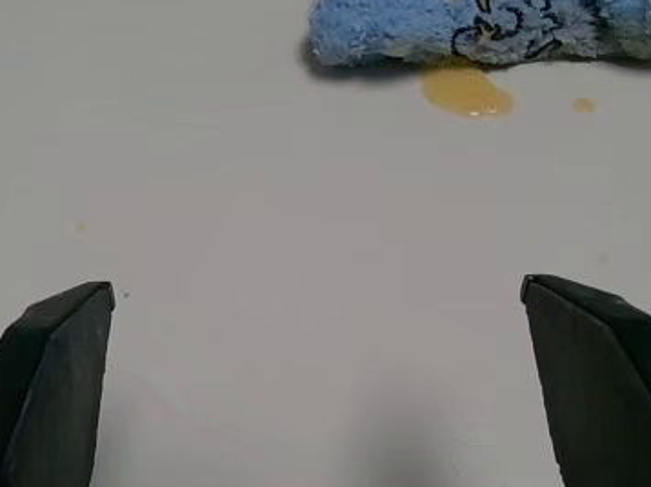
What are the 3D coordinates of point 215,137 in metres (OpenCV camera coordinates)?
(-0.041, -0.039, 0.265)

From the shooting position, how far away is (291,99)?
0.281 m

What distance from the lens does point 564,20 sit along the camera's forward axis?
283mm

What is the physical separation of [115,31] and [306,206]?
12.9 cm

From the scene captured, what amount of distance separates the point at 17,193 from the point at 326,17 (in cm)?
13.0

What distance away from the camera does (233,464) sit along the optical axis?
186 mm

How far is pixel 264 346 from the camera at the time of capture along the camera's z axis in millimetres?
210

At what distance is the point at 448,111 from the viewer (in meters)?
0.279

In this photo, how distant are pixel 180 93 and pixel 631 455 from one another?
22.8 cm

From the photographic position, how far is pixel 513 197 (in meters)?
0.252

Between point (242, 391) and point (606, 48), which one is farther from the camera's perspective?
point (606, 48)

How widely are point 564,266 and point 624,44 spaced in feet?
0.355

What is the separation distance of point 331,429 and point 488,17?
0.553ft

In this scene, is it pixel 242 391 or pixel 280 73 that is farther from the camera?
pixel 280 73

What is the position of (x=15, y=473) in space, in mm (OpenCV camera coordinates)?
(-35, 26, 77)

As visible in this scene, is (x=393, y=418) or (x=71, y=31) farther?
(x=71, y=31)

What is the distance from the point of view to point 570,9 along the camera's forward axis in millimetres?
281

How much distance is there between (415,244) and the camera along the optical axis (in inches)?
9.32

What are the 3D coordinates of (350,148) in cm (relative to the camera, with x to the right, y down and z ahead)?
(0.8, -3.4, 26.4)

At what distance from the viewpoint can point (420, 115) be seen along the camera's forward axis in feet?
0.910

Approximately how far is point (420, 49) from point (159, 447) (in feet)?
0.585
